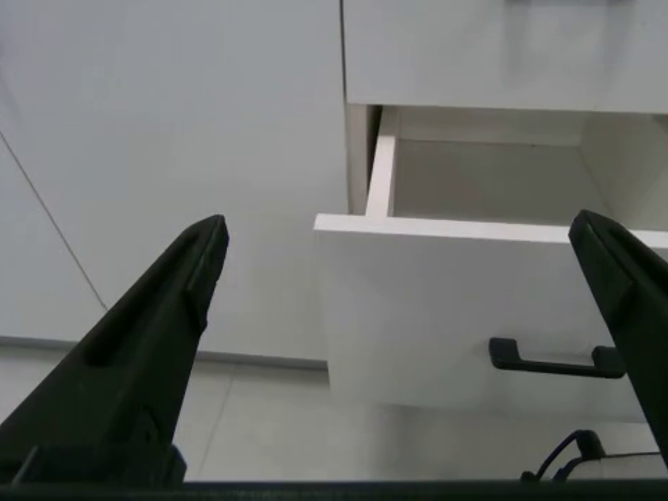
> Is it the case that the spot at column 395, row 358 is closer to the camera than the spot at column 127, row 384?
No
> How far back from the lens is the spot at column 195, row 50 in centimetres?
The camera is 43.8 cm from the spot at column 195, row 50.
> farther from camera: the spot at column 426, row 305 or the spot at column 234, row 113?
the spot at column 234, row 113
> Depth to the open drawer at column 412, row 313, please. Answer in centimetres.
Depth: 35.0 cm.
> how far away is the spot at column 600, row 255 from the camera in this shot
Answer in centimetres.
It's about 11.2 cm away.
